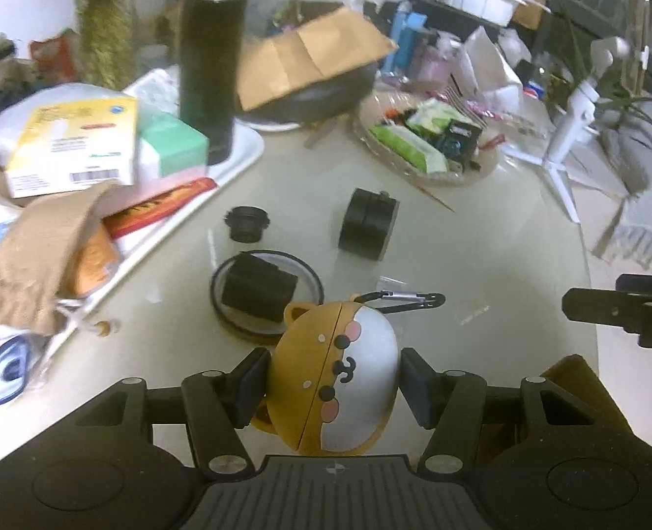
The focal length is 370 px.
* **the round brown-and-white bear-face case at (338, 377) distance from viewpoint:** 0.115 m
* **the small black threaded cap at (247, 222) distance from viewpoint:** 0.301 m
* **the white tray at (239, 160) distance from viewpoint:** 0.383 m
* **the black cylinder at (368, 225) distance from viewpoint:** 0.296 m
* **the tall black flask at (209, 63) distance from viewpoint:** 0.303 m
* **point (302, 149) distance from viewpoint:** 0.446 m
